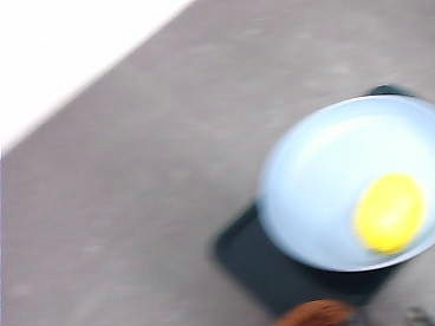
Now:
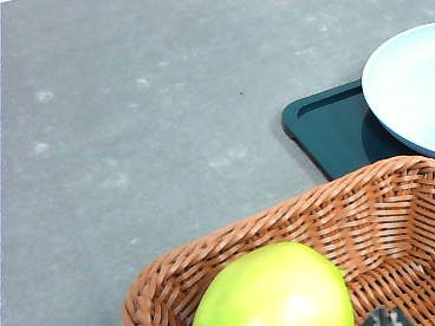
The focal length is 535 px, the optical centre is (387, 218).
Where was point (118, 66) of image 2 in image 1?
[65, 239]
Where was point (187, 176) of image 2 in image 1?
out of view
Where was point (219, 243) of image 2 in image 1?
out of view
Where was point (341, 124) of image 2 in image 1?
[260, 244]
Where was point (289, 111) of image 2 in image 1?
[215, 247]
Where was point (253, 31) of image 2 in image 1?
[164, 159]
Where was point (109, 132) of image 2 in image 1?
[81, 313]
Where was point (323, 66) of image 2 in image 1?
[232, 181]
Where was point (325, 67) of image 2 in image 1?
[235, 181]
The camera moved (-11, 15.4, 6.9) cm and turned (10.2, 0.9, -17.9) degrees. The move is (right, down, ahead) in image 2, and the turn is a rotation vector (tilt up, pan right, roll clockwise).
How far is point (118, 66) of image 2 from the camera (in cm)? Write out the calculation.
Match in image 1: (65, 239)
Lens distortion: small
With the camera's turn undone = (65, 239) rotated by (-10.2, -0.9, 17.9) degrees = (46, 231)
Disparity in y = 231 - 66 = 165 px
Pixels from centre = 231 - 218 = 13 px
Depth = (focal length * move down - pixels from centre * move ahead) / disparity = (535 * 15.4 - 13 * 6.9) / 165 = (8239 - 89.7) / 165 = 8149.3 / 165 = 49.4 cm
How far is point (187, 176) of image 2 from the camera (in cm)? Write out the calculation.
Match in image 1: out of view, so can't triangulate
Estimated depth ≈ 40.4 cm
